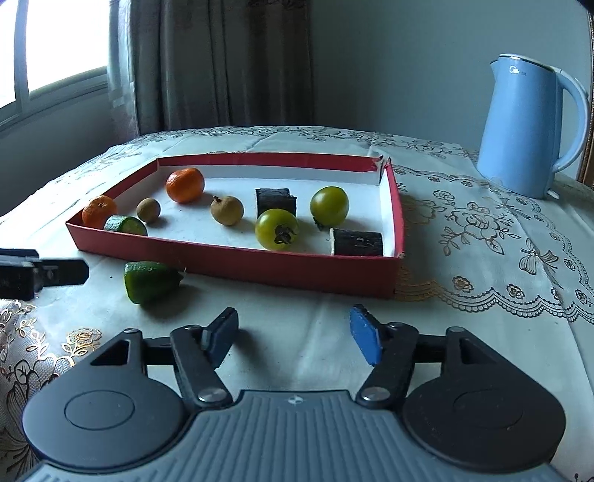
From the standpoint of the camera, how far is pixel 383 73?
3.170 feet

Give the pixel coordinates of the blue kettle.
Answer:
(527, 130)

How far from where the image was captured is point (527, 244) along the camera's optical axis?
21.9cm

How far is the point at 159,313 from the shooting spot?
0.171 metres

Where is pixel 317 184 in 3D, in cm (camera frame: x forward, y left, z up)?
(32.4, -2.6, 7.5)

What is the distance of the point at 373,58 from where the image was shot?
95.3cm

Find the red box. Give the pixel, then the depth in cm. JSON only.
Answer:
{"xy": [238, 264], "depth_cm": 18.0}

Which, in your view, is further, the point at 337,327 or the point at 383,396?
the point at 337,327

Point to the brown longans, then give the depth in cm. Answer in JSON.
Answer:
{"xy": [226, 210], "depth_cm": 24.3}

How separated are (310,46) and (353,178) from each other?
116.9 centimetres

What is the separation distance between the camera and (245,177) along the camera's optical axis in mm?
347

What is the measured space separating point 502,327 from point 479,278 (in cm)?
5.2

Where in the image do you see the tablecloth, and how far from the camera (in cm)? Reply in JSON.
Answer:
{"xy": [297, 311], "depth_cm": 17.5}

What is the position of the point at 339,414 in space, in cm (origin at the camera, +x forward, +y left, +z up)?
(5.1, -0.9, -3.5)

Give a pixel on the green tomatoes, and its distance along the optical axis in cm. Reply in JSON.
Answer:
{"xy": [277, 228], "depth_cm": 20.6}

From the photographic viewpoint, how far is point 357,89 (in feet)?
3.520

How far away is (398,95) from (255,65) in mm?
611

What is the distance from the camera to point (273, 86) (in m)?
1.120

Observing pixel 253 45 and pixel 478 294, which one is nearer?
pixel 478 294

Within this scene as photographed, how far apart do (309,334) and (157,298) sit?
0.108m

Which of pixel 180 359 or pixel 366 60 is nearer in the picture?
pixel 180 359

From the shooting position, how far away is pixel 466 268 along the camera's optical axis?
0.202m
